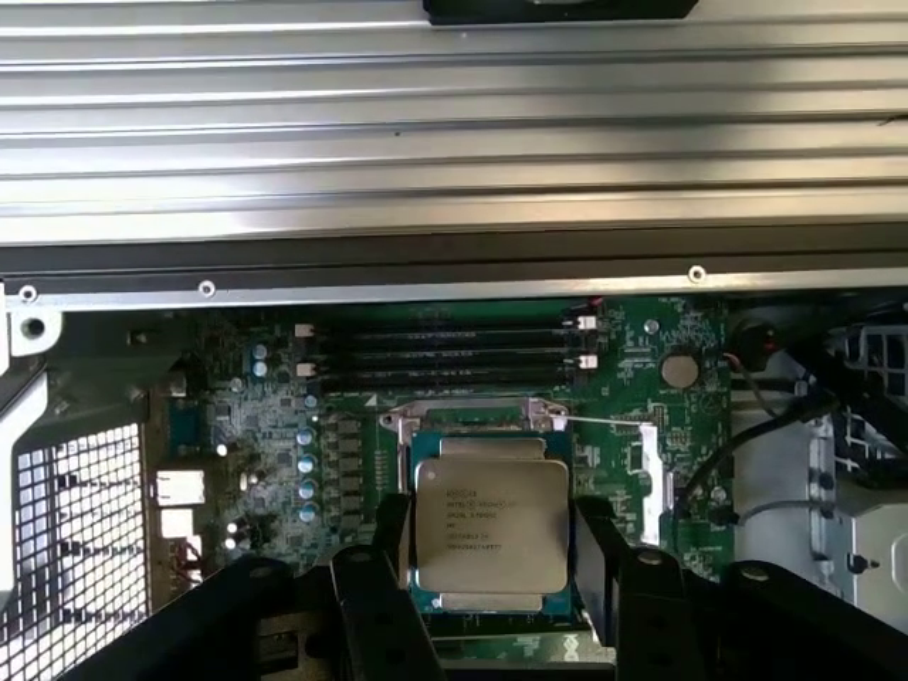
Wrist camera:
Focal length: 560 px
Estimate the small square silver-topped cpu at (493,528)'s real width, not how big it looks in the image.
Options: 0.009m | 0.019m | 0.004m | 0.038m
0.038m
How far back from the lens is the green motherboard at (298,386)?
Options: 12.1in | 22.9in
12.1in
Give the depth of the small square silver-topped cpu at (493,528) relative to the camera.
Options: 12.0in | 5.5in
5.5in
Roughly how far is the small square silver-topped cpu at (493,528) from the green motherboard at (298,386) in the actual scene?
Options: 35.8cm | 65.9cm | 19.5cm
19.5cm
